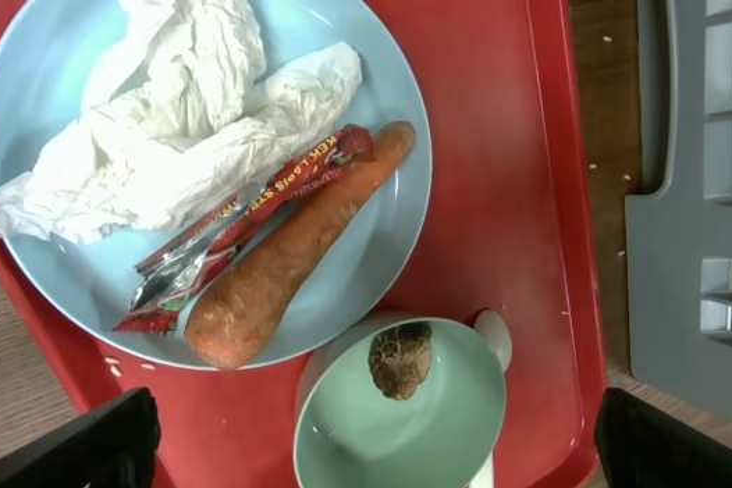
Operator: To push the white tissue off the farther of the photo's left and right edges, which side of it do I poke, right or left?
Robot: left
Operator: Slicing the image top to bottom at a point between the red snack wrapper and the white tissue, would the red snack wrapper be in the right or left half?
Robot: right
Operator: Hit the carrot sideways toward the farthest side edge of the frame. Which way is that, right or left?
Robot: right
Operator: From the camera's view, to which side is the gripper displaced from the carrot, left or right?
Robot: right
